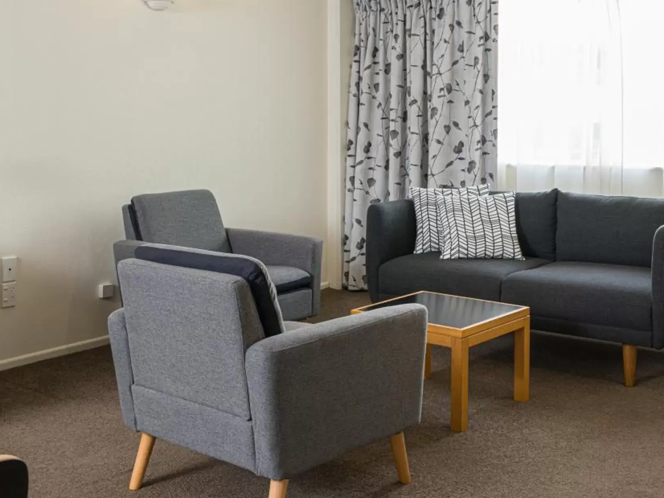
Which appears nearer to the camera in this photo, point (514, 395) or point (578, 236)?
point (514, 395)

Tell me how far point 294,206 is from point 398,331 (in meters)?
3.64

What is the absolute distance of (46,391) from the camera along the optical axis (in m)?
4.65

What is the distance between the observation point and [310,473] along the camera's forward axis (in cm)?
366

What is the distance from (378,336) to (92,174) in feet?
8.95

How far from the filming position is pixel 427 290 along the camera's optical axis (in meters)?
5.47

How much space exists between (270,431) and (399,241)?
302cm

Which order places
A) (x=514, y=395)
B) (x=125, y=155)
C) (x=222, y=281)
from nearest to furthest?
(x=222, y=281)
(x=514, y=395)
(x=125, y=155)

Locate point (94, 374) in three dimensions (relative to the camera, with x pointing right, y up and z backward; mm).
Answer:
(-1200, -634, -4977)

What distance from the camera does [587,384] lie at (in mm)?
4840

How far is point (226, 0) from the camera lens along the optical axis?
618 cm

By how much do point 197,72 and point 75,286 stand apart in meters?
1.53

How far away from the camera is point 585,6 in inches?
242

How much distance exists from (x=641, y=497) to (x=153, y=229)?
113 inches

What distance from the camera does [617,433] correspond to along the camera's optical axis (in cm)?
414

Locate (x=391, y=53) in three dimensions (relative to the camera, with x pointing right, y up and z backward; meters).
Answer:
(0.40, 1.31, -6.83)

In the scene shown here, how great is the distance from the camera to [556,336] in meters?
5.87

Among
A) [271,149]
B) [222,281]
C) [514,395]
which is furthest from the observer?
[271,149]

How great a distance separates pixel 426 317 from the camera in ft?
11.2

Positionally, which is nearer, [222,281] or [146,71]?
[222,281]

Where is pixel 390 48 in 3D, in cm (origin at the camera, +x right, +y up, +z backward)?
(39, 135, -686)

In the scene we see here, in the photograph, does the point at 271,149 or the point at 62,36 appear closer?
the point at 62,36

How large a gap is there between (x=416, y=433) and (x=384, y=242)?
5.96ft
